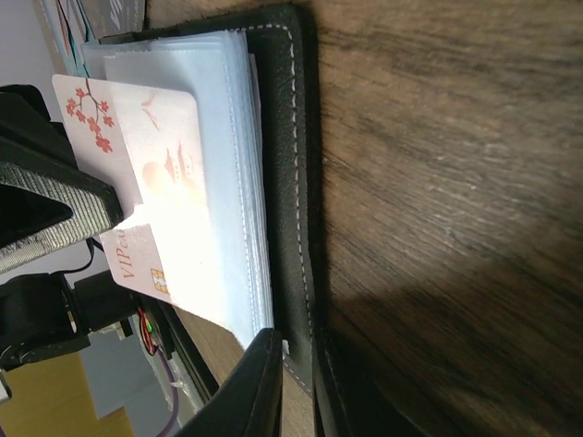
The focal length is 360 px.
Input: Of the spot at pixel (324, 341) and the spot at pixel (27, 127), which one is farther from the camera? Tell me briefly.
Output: Probably the spot at pixel (27, 127).
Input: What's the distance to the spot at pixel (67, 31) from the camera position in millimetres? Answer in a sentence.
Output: It's roughly 271 millimeters from the lens.
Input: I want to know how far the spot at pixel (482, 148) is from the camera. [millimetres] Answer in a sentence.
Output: The camera is 45 millimeters from the spot at pixel (482, 148).
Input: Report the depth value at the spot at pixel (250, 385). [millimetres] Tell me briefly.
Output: Maybe 63 millimeters.
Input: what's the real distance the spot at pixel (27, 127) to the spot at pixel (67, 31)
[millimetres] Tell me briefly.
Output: approx 185 millimeters
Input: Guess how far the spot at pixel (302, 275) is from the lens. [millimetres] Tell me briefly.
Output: Around 84 millimeters.
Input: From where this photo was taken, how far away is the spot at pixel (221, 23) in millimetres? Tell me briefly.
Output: 82 millimeters, roughly.
